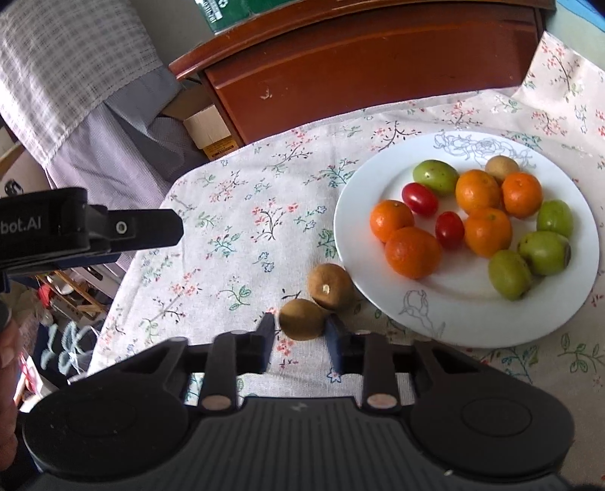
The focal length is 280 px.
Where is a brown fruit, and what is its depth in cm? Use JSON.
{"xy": [328, 282], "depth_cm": 16.2}
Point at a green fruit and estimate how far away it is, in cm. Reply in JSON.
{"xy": [511, 278], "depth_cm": 11.5}
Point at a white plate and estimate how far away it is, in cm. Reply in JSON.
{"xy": [454, 306], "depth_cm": 13.4}
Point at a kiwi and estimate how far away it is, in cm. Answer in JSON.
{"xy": [498, 166], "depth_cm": 15.9}
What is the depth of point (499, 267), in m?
0.12
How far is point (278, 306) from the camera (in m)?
0.19
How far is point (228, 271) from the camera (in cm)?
23.5
